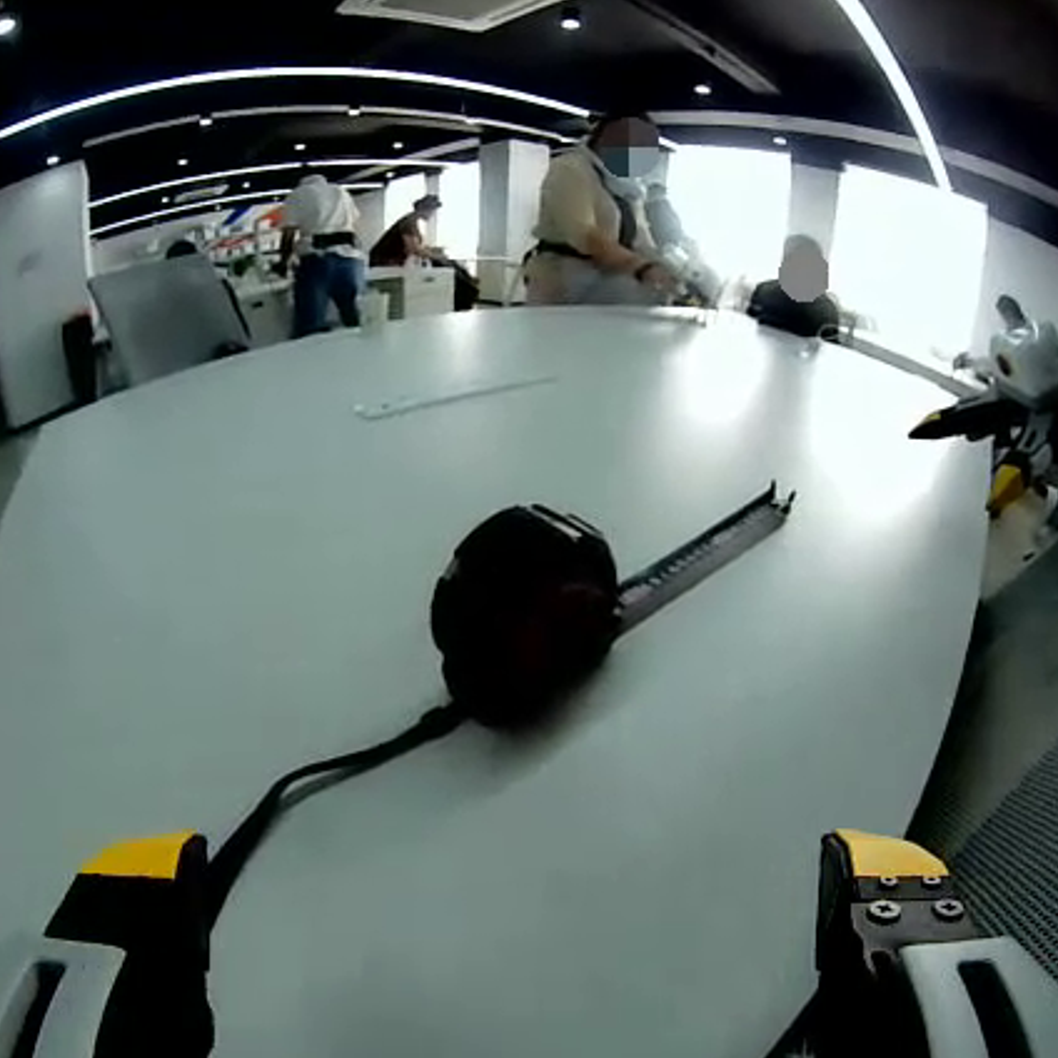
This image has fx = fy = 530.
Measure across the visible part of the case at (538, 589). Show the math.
Actual span ≈ 10.1 cm
Endpoints: (465, 715), (578, 521)
Apparent span = √((578 − 465)² + (715 − 521)²) = 225 px
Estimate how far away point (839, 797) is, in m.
0.218
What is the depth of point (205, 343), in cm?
95.5
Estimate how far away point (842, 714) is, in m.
0.260
